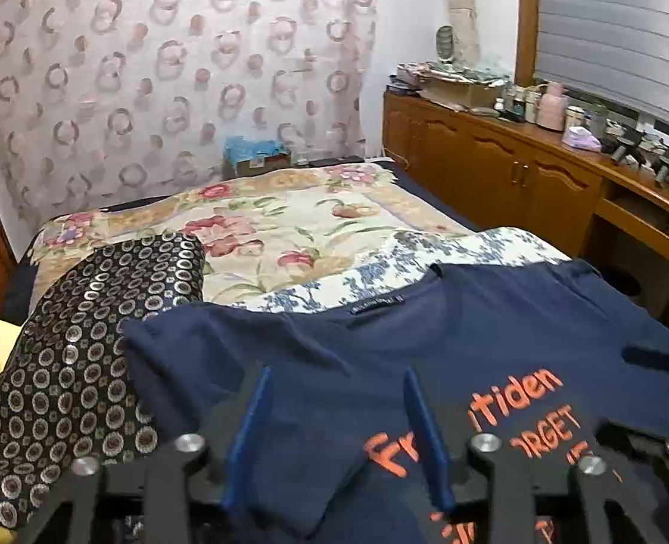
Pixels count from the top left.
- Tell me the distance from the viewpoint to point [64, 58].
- 1.25 m.
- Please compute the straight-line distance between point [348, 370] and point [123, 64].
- 1.95 m.
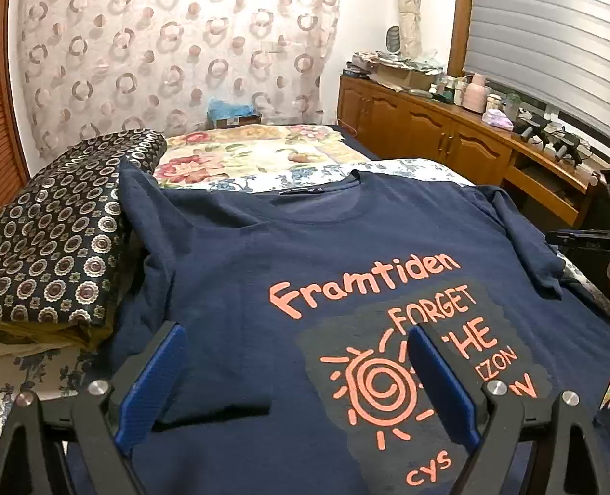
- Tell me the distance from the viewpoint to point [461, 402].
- 0.07 m.
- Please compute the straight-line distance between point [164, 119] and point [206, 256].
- 1.93 m.
